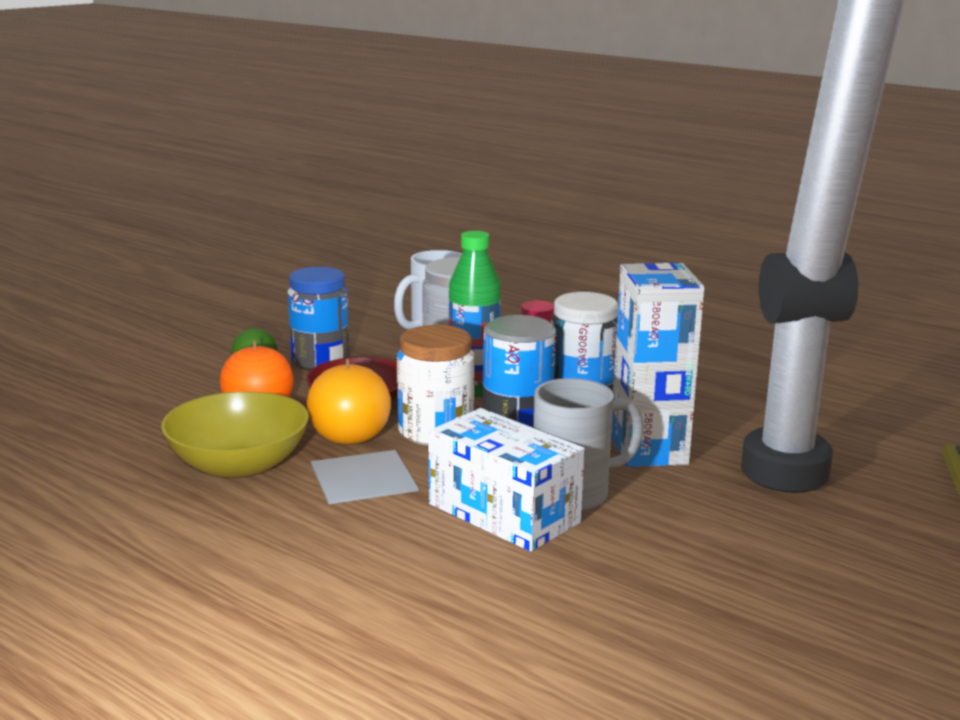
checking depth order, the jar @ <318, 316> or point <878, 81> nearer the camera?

point <878, 81>

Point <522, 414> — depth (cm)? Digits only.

119.7

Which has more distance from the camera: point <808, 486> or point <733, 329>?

point <733, 329>

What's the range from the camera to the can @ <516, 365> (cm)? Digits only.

117.7

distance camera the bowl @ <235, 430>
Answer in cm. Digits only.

118.4

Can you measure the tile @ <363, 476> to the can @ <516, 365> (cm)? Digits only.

19.2

